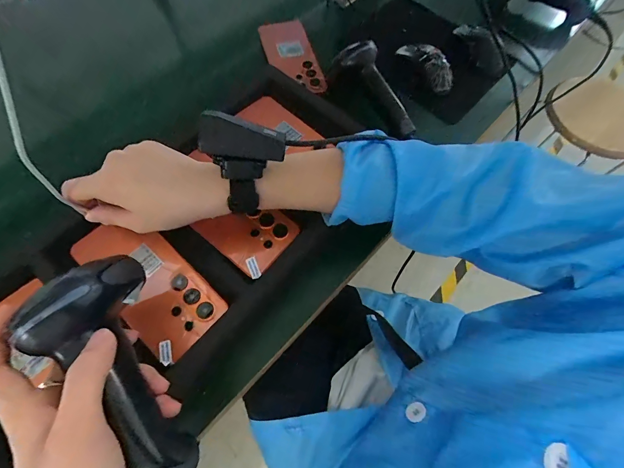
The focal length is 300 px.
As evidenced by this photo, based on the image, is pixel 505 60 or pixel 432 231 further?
pixel 505 60

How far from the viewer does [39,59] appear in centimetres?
122.5

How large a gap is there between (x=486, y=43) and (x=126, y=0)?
51.45 inches

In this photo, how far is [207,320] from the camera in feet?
0.976

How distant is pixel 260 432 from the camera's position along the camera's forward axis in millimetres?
417

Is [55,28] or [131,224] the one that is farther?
[55,28]

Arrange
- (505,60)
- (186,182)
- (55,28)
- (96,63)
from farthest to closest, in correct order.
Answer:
1. (96,63)
2. (55,28)
3. (505,60)
4. (186,182)

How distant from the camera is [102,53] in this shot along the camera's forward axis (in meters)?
1.286

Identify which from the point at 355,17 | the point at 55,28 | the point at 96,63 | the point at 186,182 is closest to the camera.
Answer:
the point at 186,182

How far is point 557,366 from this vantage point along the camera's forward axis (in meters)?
0.210

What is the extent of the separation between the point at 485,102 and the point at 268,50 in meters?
0.357

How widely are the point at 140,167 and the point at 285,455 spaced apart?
389 millimetres

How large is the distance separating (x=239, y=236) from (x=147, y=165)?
11.3 centimetres

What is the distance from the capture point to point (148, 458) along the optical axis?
0.183m

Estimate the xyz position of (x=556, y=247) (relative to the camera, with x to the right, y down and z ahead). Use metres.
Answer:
(0.198, 0.011, 0.246)

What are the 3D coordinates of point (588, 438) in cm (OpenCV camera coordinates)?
(14.9, 11.0, 16.3)

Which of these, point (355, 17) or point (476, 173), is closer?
point (476, 173)

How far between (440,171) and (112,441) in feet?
1.044

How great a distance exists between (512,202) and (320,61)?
0.391 meters

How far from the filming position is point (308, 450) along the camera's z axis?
38.8cm

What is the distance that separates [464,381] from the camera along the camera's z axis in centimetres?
27.8

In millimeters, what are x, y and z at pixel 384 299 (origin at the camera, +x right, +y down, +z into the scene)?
(125, 113, 521)

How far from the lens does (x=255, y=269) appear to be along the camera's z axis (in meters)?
0.318
